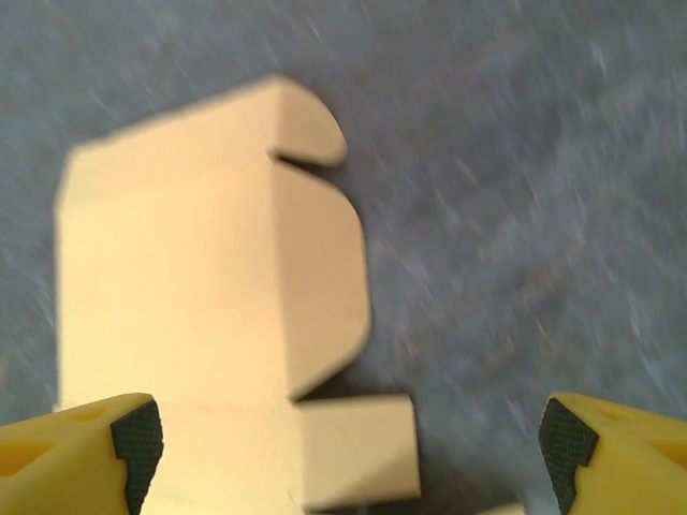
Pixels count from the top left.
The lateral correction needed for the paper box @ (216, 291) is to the left.
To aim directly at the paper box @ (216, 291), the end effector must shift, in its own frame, down.
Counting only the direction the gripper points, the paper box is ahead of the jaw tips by 8.9 centimetres.
